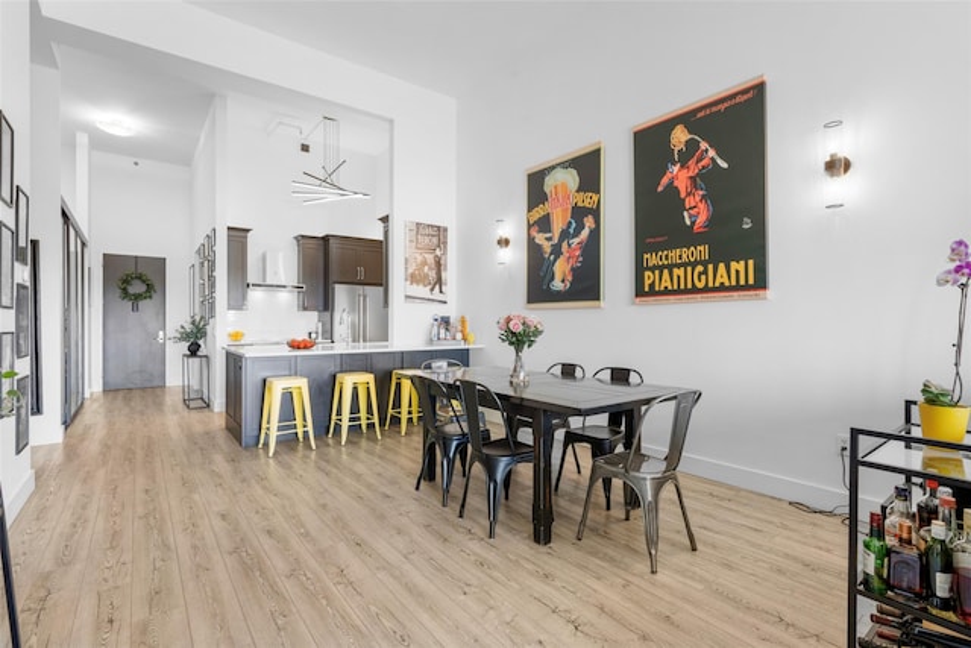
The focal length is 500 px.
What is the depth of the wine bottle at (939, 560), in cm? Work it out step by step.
Endpoints: (936, 520), (943, 610)
Actual size: about 24.8 cm
Size in pixels = sqrt((943 - 936)^2 + (610 - 520)^2) = 90 px
Distance from the camera = focal length * actual size / size in pixels = 500 * 24.8 / 90 = 137.8 cm
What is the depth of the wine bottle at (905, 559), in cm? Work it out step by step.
Endpoints: (903, 520), (905, 593)
Actual size: about 20.9 cm
Size in pixels = sqrt((905 - 903)^2 + (593 - 520)^2) = 73 px
Distance from the camera = focal length * actual size / size in pixels = 500 * 20.9 / 73 = 143.2 cm
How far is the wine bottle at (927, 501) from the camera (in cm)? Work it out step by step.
Endpoints: (928, 480), (926, 526)
Actual size: about 13.5 cm
Size in pixels = sqrt((928 - 926)^2 + (526 - 480)^2) = 46 px
Distance from the camera = focal length * actual size / size in pixels = 500 * 13.5 / 46 = 146.7 cm
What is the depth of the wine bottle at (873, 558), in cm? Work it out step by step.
Endpoints: (875, 512), (874, 593)
Actual size: about 24.3 cm
Size in pixels = sqrt((875 - 874)^2 + (593 - 512)^2) = 81 px
Distance from the camera = focal length * actual size / size in pixels = 500 * 24.3 / 81 = 150.0 cm
